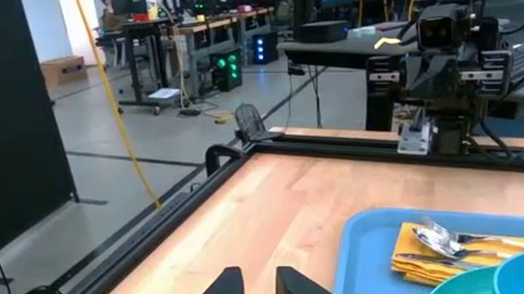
The left/right gap between the gripper fingers and the yellow napkin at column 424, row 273 measures 22.1 centimetres to the right.
Measured from the camera, the yellow napkin is 45.3 centimetres away.
